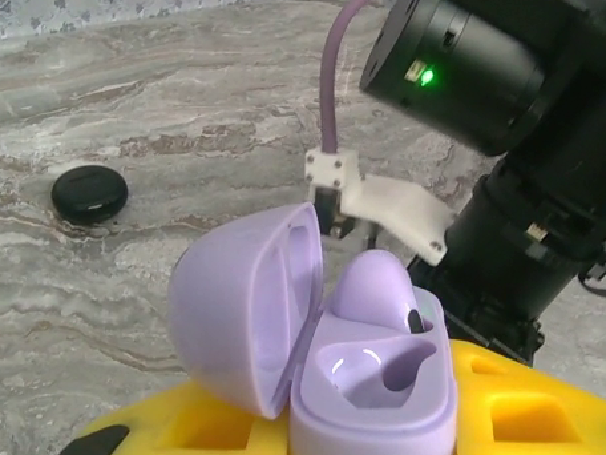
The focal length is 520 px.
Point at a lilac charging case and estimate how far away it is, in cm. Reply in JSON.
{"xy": [367, 386], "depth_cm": 7.0}
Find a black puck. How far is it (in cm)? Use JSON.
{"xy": [89, 193], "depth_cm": 36.4}
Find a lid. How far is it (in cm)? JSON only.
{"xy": [246, 284], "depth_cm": 5.8}
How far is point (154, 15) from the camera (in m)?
0.65
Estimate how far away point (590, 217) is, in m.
0.20
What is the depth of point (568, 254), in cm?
21.2
